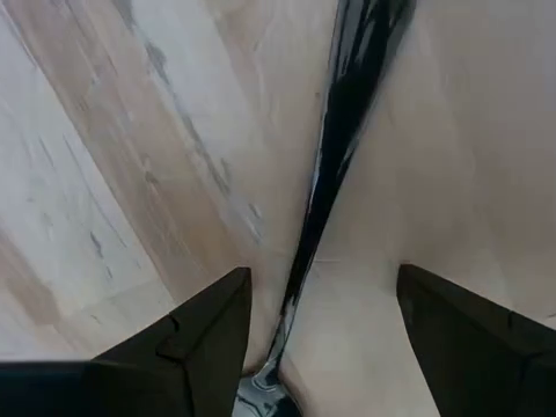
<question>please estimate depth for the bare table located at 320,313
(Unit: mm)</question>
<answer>~109 mm</answer>
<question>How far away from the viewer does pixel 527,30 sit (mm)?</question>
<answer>~83 mm</answer>
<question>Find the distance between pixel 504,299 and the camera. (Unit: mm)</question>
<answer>~104 mm</answer>
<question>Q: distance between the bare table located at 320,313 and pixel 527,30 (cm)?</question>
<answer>~8.7 cm</answer>
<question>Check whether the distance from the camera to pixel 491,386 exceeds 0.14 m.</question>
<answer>no</answer>
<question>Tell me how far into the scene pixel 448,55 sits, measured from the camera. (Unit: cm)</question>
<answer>~8.5 cm</answer>
